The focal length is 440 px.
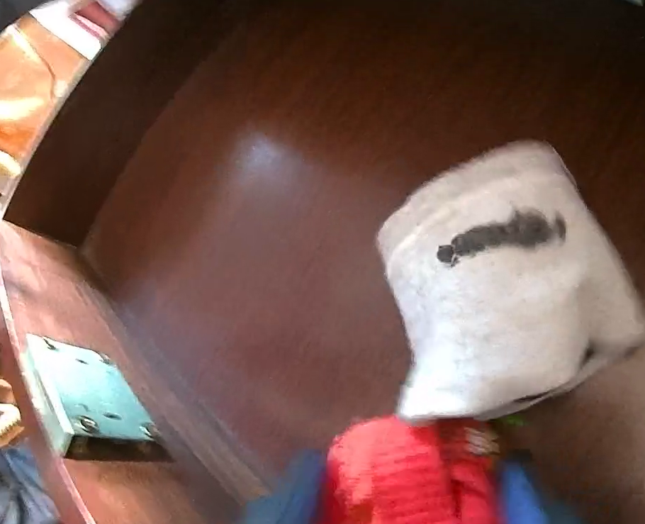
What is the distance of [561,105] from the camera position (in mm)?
136

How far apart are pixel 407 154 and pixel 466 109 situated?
0.029 meters

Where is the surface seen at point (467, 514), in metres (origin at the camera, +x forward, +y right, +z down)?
(0.084, 0.032, 0.057)

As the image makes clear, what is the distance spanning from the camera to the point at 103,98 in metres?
0.250

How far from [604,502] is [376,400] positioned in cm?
7.8

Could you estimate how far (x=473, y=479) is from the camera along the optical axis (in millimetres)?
88

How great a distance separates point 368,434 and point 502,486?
0.036m

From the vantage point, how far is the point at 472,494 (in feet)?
0.283

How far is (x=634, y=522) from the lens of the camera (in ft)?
0.266

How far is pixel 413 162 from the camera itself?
157 millimetres

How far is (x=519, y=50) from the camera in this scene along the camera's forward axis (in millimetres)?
153

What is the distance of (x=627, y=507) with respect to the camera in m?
0.084

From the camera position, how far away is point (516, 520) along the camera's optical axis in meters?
0.077

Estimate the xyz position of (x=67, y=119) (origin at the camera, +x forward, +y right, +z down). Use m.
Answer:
(0.240, -0.168, -0.099)

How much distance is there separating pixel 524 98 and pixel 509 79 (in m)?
0.012

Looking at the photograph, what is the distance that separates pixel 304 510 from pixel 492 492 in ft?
0.148

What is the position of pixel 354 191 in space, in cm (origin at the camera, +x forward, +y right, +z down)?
(16.6, 1.2, -2.7)
